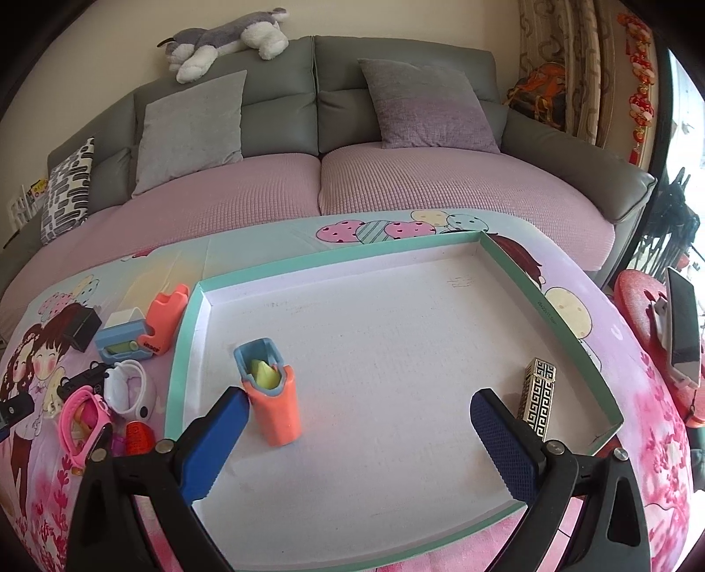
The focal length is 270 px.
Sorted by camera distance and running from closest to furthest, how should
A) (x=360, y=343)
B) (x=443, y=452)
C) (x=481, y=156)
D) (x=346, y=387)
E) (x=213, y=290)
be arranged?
(x=443, y=452), (x=346, y=387), (x=360, y=343), (x=213, y=290), (x=481, y=156)

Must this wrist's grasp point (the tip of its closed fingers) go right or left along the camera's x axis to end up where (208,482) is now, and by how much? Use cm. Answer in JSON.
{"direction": "left", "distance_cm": 4.9}

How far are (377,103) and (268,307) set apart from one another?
2.495ft

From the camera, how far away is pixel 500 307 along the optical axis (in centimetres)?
22.0

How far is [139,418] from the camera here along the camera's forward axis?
147mm

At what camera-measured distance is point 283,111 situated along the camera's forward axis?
70.4 centimetres

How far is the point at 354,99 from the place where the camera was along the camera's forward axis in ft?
2.295

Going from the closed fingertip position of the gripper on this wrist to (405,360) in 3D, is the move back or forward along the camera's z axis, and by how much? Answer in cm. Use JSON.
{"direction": "forward", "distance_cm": 6.0}

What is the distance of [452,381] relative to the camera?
175 millimetres

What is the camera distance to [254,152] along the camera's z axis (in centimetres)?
72.0

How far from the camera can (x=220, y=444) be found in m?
0.079

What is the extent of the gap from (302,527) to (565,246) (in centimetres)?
67.3

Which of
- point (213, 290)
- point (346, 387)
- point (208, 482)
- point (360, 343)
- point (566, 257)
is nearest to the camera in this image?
point (208, 482)

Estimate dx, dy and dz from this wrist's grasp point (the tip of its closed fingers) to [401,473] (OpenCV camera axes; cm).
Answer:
(2.4, 5.8, 0.6)

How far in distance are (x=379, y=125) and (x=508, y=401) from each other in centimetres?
79.5

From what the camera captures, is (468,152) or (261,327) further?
(468,152)

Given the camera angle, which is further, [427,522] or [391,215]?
[391,215]

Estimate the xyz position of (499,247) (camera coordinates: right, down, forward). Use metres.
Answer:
(0.140, -0.062, 0.235)

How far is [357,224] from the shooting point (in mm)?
333

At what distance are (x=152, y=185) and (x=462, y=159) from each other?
90.8 cm

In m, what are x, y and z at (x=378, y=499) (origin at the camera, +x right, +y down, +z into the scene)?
(0.012, 0.106, 0.126)

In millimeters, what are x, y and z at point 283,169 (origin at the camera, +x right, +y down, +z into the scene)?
(-179, -345, 578)

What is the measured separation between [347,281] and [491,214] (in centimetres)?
27.0

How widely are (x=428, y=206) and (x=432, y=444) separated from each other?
379mm

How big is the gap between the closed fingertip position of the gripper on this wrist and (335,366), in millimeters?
62

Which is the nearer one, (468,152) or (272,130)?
(468,152)

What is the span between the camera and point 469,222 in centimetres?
32.9
